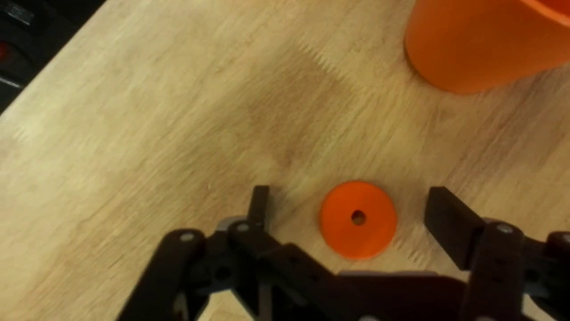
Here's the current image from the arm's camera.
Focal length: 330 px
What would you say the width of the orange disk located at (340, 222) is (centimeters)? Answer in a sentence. The orange disk located at (340, 222) measures 3.7cm across.
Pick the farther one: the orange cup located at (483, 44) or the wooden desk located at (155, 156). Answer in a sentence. Between the orange cup located at (483, 44) and the wooden desk located at (155, 156), the one lying at greater depth is the wooden desk.
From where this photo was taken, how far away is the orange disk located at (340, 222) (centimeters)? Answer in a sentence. The camera sees the orange disk located at (340, 222) at a depth of 15.5cm.
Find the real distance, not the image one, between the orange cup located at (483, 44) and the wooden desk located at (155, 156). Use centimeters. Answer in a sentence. A straight line from the orange cup located at (483, 44) to the wooden desk located at (155, 156) would be 15.2cm long.
